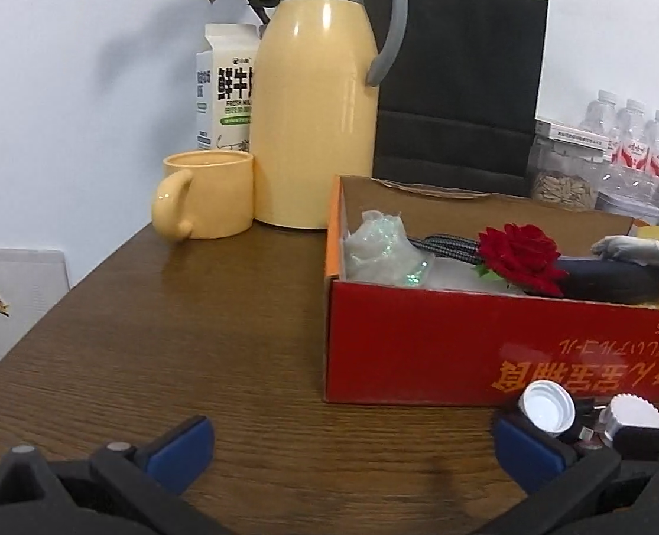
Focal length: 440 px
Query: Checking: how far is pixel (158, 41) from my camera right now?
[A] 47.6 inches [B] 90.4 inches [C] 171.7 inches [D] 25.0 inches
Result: D
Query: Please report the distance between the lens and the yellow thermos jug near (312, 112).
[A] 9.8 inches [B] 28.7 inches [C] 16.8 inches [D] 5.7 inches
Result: C
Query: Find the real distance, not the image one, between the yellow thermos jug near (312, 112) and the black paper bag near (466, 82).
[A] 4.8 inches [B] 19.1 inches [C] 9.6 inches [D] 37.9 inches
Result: C
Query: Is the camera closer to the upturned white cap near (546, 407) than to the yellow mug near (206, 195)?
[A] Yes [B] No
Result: A
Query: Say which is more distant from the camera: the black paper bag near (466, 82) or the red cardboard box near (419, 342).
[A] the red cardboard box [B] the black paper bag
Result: B
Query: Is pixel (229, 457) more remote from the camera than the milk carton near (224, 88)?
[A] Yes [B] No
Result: B
